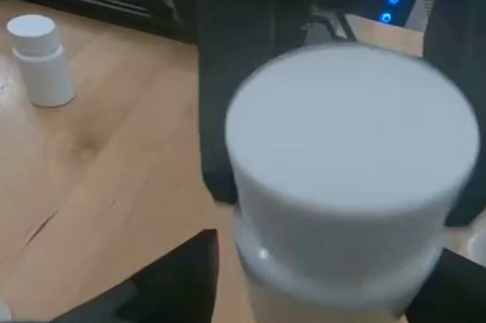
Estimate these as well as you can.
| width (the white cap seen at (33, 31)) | 0.034 meters |
